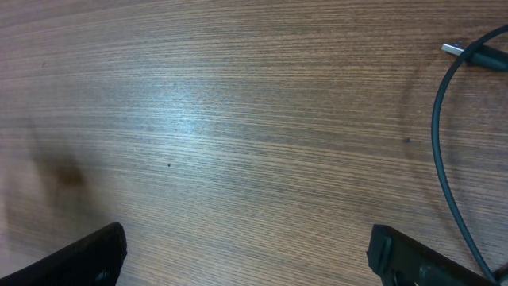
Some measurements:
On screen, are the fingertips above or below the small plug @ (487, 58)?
below

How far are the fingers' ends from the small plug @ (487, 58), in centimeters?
approx. 18.9cm

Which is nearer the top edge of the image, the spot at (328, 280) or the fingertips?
the fingertips

